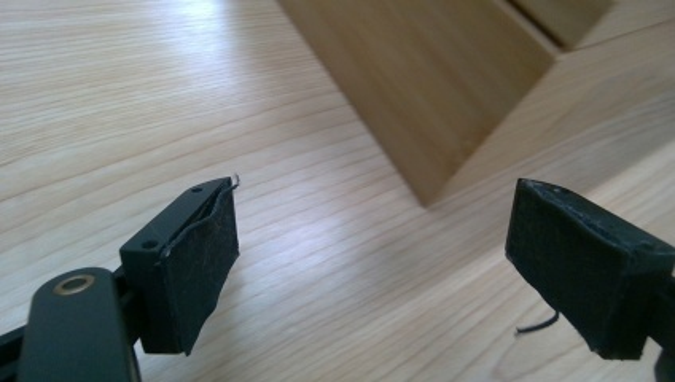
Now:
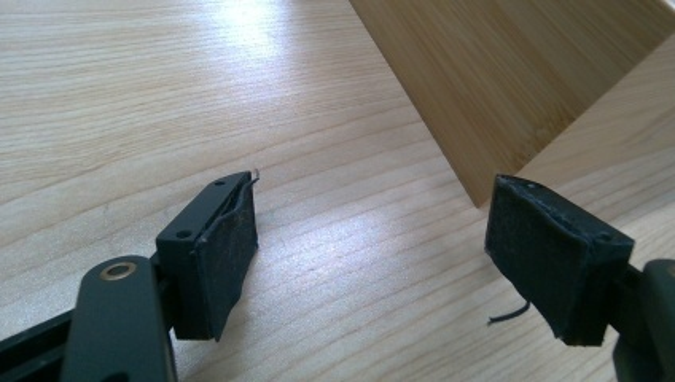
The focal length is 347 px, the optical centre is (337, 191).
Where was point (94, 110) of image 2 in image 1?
[7, 108]
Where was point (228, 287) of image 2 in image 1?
on the gripper
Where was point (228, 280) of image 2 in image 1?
on the gripper
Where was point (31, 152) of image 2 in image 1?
out of view
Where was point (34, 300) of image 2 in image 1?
out of view
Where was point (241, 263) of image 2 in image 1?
on the gripper
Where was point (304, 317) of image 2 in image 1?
hidden
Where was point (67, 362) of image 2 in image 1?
on the gripper
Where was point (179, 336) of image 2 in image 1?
on the gripper
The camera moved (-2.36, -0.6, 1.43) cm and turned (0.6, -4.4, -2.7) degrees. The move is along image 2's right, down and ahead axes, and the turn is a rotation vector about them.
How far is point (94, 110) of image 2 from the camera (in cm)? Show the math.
Match in image 1: (7, 108)
Lens distortion: small
With the camera's turn undone = (7, 108) rotated by (-0.6, 4.4, 2.7) degrees = (59, 103)
Shift in x = 59 − 94 = -35 px
Pixels from centre = 59 − 337 = -278 px
Depth = (focal length × move right − pixels from centre × move ahead) / shift = (347 × (-2.36) − (-278) × 1.43) / (-35) = (-818.92 − (-397.54)) / (-35) = -421.38 / (-35) = 12.0 cm
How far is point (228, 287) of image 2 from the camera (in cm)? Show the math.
Match in image 1: it moves with the camera, so can't triangulate
Estimated depth ≈ 7.5 cm
